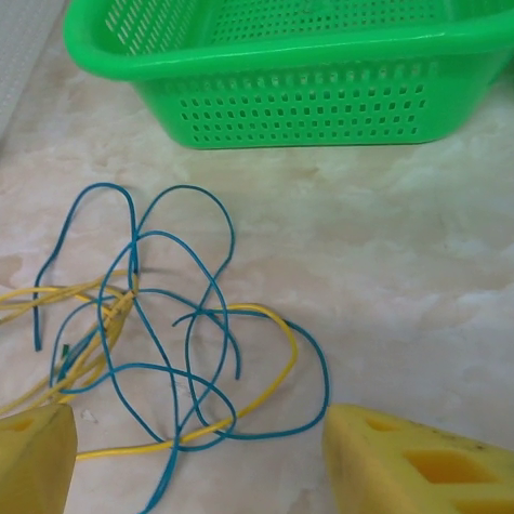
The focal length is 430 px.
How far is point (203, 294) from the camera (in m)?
0.24
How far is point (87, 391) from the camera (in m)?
0.23
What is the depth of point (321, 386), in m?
0.20
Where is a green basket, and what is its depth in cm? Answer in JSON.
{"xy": [426, 48], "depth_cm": 16.7}
